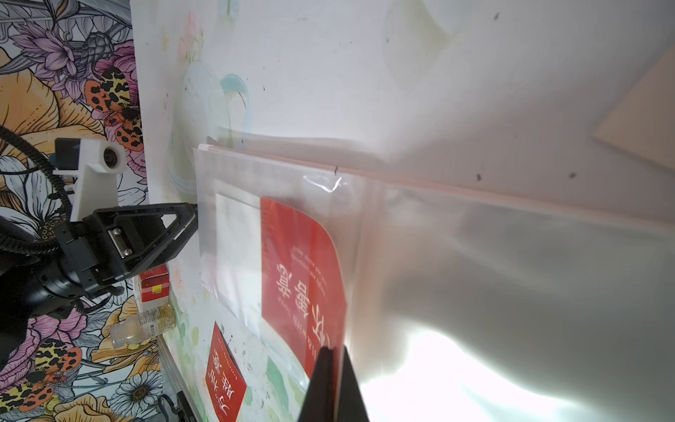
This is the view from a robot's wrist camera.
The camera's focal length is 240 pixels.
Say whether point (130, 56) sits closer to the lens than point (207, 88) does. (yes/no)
No
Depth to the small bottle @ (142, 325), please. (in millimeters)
444 mm
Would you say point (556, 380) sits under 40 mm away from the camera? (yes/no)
No
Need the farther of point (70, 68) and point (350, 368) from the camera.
Point (70, 68)
